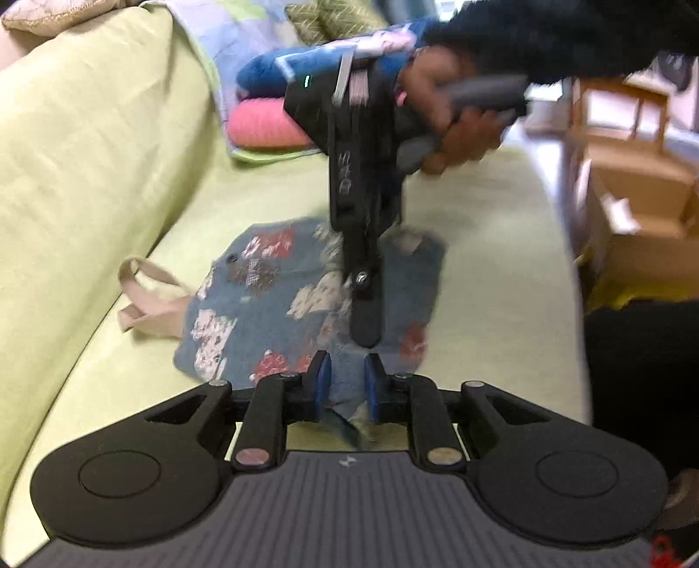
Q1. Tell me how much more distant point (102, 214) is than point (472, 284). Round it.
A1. 10cm

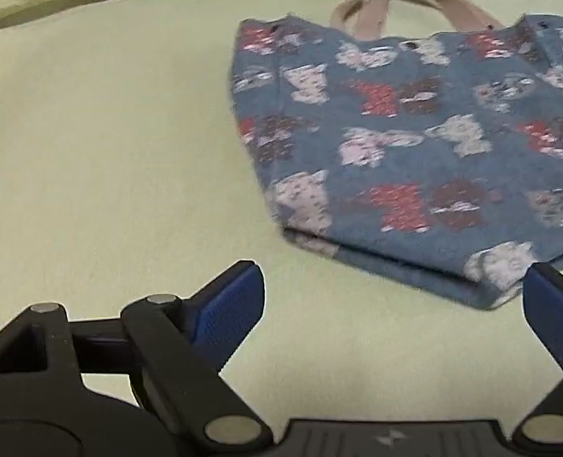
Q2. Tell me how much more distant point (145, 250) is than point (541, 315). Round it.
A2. 25cm

